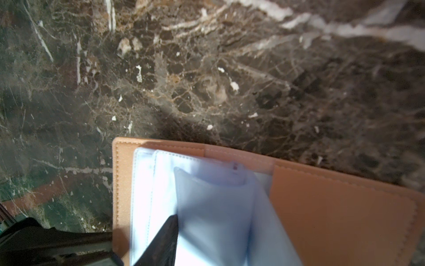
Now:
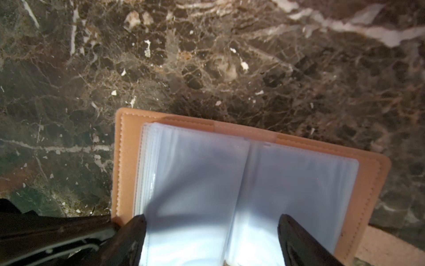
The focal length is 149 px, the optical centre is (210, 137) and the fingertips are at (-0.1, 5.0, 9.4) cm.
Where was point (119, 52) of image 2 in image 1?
[115, 79]
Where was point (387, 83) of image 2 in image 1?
[421, 99]
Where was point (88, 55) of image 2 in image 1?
[90, 83]
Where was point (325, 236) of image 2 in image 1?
out of view
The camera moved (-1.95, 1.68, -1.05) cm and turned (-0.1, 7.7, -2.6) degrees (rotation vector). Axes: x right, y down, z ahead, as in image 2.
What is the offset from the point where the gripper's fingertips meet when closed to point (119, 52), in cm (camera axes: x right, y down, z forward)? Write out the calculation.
Same point in image 1: (115, 79)
Lens distortion: small
Without the rotation = (115, 79) rotated by (0.1, -7.7, 2.6) degrees = (87, 68)
Shift in x = 87 - 119 = -32 px
Pixels from centre = 87 - 210 = -123 px
Depth = (focal length × move right - pixels from centre × move ahead) / shift = (149 × (-1.95) - (-123) × (-1.05)) / (-32) = (-290.55 - 129.15) / (-32) = -419.7 / (-32) = 13.1 cm
Right of the camera ≈ -8.0 cm
Down from the camera ≈ -7.0 cm
Offset = (right, down, depth) - fingertips = (-8.0, -7.0, 13.1) - (-0.1, 5.0, 9.4) = (-7.9, -12.0, 3.7) cm
Between the fingers? no
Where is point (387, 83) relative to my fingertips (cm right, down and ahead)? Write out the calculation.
Same point in image 1: (421, 99)
Lens distortion: small
Without the rotation = (421, 99) rotated by (0.1, -7.7, 2.6) degrees = (371, 112)
Shift in y = 112 - 83 = 29 px
Pixels from centre = 112 - 137 = -25 px
Depth = (focal length × move down - pixels from centre × move ahead) / shift = (149 × 1.68 - (-25) × (-1.05)) / 29 = (250.32 - 26.25) / 29 = 224.07 / 29 = 7.7 cm
Right of the camera = (x - centre x) × depth / focal length = (387 - 210) × 7.7 / 149 = 9.1 cm
Down from the camera = (y - centre y) × depth / focal length = (83 - 137) × 7.7 / 149 = -2.8 cm
Offset = (right, down, depth) - fingertips = (9.1, -2.8, 7.7) - (-0.1, 5.0, 9.4) = (9.2, -7.8, -1.7) cm
Between the fingers? no
